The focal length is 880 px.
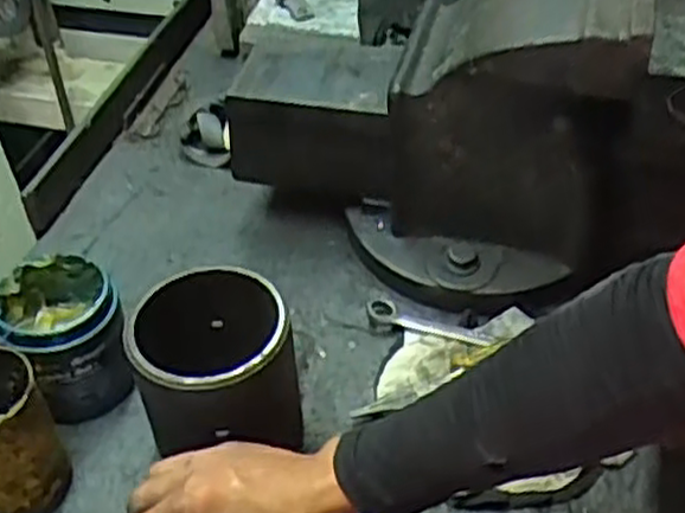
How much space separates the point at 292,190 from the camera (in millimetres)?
842

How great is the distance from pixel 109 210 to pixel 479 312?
0.402 metres

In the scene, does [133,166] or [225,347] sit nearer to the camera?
[225,347]

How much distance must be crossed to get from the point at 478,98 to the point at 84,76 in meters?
0.694

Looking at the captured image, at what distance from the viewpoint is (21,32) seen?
3.780ft

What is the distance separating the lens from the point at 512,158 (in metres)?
0.698

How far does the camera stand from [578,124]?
671mm

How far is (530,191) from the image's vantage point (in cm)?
72.8

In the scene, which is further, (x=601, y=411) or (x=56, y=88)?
(x=56, y=88)

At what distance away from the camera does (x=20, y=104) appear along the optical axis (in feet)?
3.912

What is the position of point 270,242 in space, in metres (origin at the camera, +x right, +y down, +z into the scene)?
(-0.069, -0.014, 0.858)

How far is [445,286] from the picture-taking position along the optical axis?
755 mm

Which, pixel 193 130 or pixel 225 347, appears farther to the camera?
pixel 193 130

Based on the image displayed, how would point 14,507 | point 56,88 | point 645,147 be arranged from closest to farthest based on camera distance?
1. point 14,507
2. point 645,147
3. point 56,88

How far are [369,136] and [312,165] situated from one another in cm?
6.7

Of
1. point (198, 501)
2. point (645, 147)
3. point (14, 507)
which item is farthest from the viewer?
point (645, 147)

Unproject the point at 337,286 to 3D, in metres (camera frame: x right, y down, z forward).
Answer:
(-0.005, 0.027, 0.804)

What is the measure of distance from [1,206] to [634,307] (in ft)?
2.615

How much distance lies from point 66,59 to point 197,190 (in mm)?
380

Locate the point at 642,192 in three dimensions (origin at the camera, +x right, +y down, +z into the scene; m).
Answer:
(0.250, -0.053, 0.721)

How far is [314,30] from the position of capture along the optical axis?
3.567 ft

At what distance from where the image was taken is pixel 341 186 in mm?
834

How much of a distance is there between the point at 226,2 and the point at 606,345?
75.5cm
